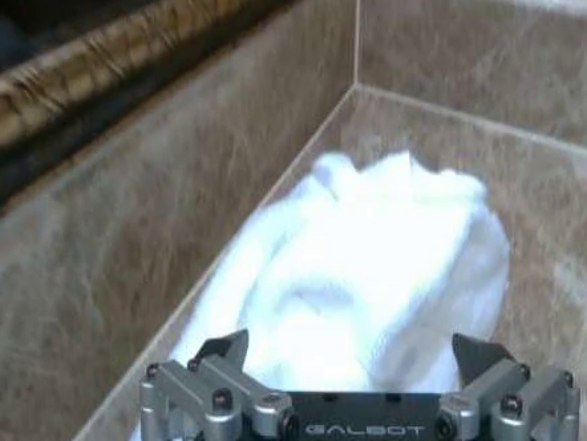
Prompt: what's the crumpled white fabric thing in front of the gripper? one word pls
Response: Towel

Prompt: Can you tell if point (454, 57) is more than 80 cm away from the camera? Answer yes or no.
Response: no

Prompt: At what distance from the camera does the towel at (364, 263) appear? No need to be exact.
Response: ~23 cm

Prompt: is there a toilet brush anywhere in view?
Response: No, none in view.

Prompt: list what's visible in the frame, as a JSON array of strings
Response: ["white towel", "brown marbled tiles", "ornate gold and dark frame edge", "robot gripper"]

